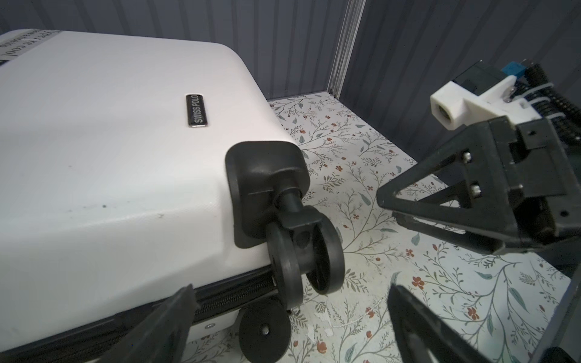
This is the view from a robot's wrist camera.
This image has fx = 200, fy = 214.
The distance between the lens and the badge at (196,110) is 6.9 inches.
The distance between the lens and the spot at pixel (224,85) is 8.7 inches.
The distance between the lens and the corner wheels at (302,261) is 5.6 inches.
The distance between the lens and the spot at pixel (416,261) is 13.5 inches.
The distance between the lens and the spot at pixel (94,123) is 5.6 inches.
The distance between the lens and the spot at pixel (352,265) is 12.8 inches.
